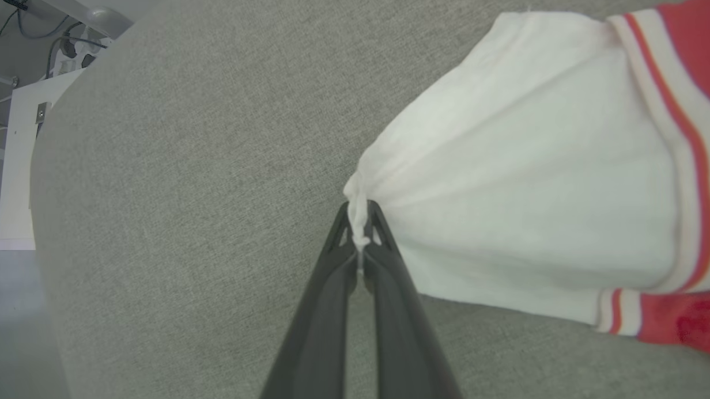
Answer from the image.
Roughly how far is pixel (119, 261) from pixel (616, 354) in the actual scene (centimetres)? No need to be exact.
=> 26 centimetres.
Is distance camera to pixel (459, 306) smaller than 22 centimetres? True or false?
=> True.
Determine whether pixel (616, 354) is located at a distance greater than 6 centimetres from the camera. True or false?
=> True.
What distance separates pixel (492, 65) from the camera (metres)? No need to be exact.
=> 0.12 metres.
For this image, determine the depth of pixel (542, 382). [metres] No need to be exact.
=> 0.11 metres.
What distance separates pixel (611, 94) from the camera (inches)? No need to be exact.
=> 4 inches.
